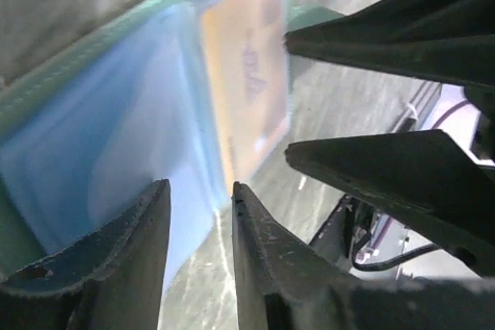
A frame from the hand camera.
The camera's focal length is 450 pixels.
Q: Can you confirm the tan credit card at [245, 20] lies to the right of the end effector?
[A] No
[B] Yes
A: [B] Yes
Q: Would the tan credit card remain out ahead of the end effector after it moves 12 centimetres forward?
[A] No
[B] Yes
A: [A] No
